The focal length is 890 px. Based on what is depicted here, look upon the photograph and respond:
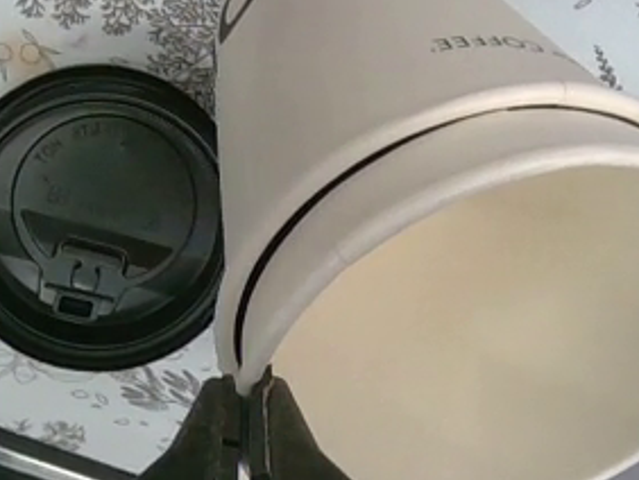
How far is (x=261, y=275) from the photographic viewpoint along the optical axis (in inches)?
5.39

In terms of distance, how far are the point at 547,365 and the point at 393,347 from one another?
1.27 inches

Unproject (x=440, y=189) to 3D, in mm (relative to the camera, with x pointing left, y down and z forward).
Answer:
(-16, -7, 118)

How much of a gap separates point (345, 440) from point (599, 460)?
0.162 feet

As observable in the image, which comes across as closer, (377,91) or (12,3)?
(377,91)

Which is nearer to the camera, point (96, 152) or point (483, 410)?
point (483, 410)

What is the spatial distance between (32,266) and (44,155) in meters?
0.038

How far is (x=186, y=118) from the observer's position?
0.275 meters

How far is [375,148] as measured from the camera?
0.426 feet

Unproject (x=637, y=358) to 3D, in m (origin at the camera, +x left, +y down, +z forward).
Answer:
(-0.061, 0.023, 0.176)

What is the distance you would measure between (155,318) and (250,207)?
0.536ft

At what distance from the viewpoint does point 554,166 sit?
11.8 centimetres

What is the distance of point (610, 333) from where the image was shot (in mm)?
180

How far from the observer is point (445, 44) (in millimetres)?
147

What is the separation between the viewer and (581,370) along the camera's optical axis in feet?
0.602

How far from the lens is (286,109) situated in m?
0.151

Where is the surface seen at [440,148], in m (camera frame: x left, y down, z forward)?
(-0.016, -0.012, 0.124)

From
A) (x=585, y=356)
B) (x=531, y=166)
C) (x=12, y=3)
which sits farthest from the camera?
(x=12, y=3)

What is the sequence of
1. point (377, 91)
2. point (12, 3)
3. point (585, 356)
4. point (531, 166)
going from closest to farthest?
point (531, 166)
point (377, 91)
point (585, 356)
point (12, 3)

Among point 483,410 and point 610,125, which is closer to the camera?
point 610,125

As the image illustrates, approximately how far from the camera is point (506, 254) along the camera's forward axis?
0.637ft

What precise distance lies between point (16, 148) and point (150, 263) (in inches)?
2.23

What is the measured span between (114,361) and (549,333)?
6.09 inches
